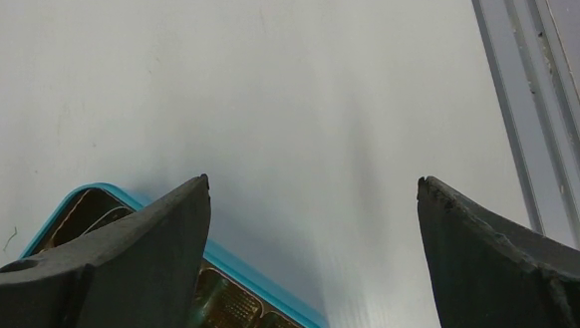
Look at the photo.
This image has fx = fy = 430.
Q1. Which object lies further away from the lens, the point at <243, 231> or the point at <155, 310>?
[A] the point at <243, 231>
[B] the point at <155, 310>
A1. A

Q2. What distance is the point at <170, 255> from the camera at?
[A] 23.0 centimeters
[B] 2.7 centimeters
[C] 11.2 centimeters
[D] 5.5 centimeters
A2. C

Q3. The point at <78, 174> is how far from the camera?
[A] 32.4 centimeters
[B] 18.0 centimeters
A3. A

